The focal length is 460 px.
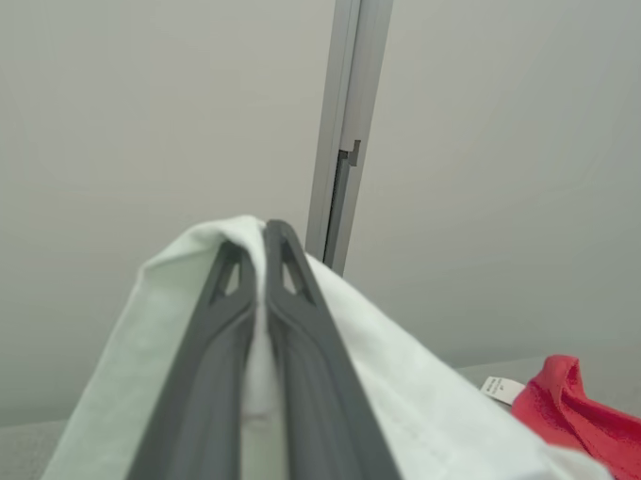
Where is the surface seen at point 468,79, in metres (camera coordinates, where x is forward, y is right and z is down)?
(0.566, 0.179, -0.194)

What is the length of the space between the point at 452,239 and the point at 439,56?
25.2 centimetres

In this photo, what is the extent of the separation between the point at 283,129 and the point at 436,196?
0.769ft

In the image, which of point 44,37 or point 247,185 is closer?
point 44,37

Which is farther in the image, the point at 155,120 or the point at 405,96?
the point at 405,96

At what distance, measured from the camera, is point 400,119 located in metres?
0.563

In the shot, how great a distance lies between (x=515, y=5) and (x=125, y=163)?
1.580 ft

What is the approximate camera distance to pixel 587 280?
30.94 inches

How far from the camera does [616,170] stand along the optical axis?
0.702 meters

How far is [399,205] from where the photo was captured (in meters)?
0.618

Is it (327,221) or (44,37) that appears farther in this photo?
(327,221)

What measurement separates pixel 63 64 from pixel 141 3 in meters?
0.098

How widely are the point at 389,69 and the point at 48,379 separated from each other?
56.9 cm

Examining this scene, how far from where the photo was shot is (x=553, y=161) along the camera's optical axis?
2.166 ft

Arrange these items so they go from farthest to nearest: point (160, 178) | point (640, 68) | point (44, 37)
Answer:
point (640, 68) > point (160, 178) > point (44, 37)

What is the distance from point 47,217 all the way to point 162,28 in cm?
23.9

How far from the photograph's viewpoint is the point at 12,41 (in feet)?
1.293

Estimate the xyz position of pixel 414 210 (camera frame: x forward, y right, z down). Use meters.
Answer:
(0.629, 0.124, -0.039)

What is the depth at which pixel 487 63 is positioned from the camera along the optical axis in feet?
1.853

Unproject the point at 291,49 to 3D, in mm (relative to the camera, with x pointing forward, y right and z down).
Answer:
(481, -30, -204)

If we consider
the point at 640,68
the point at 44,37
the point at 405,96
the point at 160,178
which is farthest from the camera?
the point at 640,68

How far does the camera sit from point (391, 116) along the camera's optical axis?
0.559 m

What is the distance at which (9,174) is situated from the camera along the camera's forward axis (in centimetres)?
44.5
